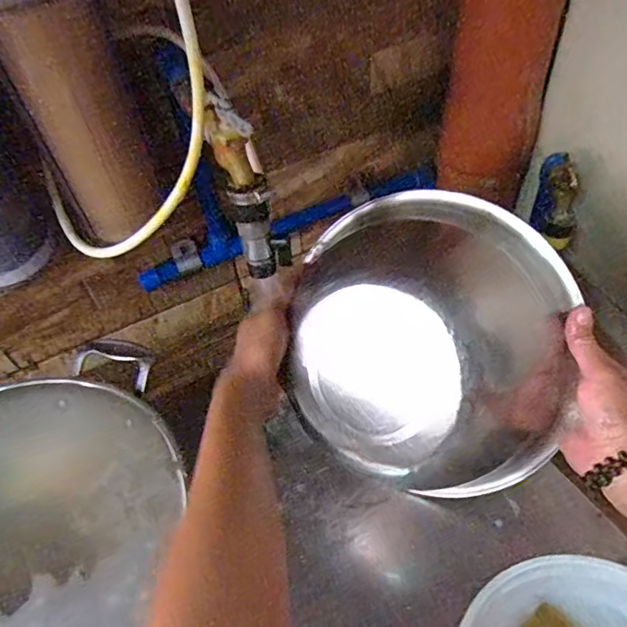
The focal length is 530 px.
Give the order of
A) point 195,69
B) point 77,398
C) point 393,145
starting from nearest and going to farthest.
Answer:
point 195,69, point 77,398, point 393,145

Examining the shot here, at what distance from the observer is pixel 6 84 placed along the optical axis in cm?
38.1

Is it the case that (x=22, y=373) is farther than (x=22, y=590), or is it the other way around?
(x=22, y=373)

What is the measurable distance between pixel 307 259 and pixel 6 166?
0.264m

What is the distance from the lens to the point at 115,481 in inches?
17.74

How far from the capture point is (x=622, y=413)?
1.174 ft

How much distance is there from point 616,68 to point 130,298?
0.589 m

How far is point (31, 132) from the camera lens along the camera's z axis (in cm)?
41.3

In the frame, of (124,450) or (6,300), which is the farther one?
(6,300)

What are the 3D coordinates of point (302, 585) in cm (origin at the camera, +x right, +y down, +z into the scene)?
(-0.9, 22.8, 44.4)

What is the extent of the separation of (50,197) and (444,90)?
43.7 cm

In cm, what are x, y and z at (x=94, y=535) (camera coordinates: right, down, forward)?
(-17.4, 17.7, 42.1)

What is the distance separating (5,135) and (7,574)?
33.9cm

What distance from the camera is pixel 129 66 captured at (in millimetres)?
406

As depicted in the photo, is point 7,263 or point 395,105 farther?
point 395,105

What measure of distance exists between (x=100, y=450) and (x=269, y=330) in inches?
8.11

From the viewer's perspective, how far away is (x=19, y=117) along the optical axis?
0.403 meters

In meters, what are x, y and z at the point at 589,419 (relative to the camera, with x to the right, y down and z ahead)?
(0.193, 0.074, 0.371)

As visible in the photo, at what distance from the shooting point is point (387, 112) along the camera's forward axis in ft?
2.096

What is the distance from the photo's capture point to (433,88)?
2.005 ft

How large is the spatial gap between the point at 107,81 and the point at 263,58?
0.651 feet

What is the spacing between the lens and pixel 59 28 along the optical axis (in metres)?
0.367

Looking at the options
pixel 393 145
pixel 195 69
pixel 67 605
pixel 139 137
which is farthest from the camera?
pixel 393 145
